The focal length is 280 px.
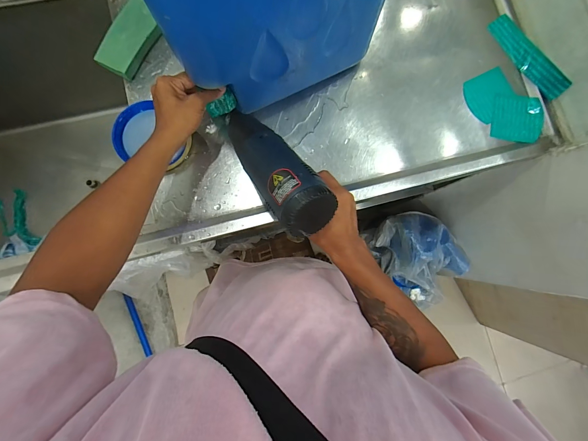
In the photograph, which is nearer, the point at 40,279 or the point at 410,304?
the point at 40,279

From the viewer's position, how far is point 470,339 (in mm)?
1406

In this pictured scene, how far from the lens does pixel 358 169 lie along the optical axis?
52.0 cm

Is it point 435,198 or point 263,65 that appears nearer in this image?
point 263,65

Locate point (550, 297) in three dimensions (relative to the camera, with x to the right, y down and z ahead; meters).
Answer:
(0.833, 0.251, 0.888)

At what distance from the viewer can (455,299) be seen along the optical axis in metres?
1.433

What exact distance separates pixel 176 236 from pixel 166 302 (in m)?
1.003

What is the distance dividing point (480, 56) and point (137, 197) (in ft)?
2.236

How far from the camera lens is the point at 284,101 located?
530 millimetres

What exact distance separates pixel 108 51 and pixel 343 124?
0.440 meters

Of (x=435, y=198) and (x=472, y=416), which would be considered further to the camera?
(x=435, y=198)

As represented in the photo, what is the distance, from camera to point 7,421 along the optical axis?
0.604 feet

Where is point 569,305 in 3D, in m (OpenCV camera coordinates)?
(0.840, 0.259, 0.829)

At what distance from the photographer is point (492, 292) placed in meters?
1.175

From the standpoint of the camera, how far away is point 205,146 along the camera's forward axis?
525 mm

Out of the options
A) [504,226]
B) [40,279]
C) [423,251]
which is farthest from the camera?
[423,251]

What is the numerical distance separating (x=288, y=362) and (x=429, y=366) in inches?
8.54

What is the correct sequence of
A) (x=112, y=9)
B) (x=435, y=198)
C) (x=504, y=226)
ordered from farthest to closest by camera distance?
(x=435, y=198) > (x=504, y=226) > (x=112, y=9)

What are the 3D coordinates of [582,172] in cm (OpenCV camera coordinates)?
(52.3, -8.7, 48.5)

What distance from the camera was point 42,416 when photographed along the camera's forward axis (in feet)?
0.637

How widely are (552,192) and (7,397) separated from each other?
2.669 feet

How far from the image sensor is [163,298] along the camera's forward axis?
1.331m

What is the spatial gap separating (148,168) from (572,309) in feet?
3.868
